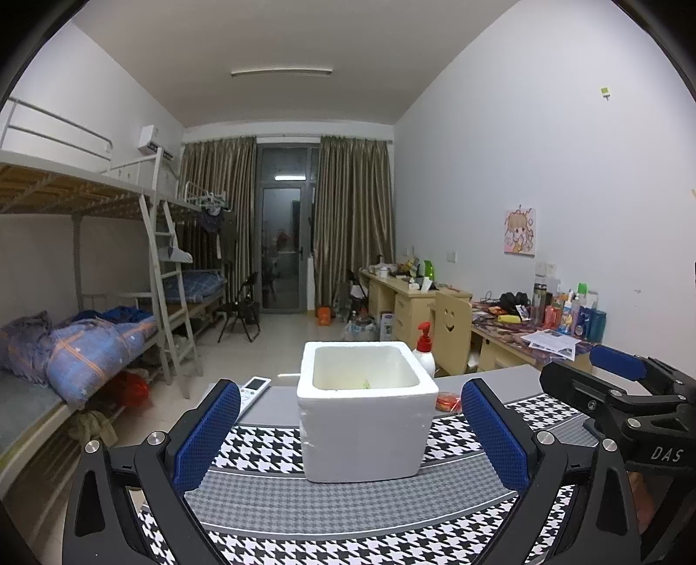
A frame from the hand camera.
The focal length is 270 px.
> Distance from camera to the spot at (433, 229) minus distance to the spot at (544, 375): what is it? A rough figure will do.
8ft
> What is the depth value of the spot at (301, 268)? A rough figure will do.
13ft
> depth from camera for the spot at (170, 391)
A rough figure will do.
5ft
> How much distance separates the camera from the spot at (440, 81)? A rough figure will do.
7ft
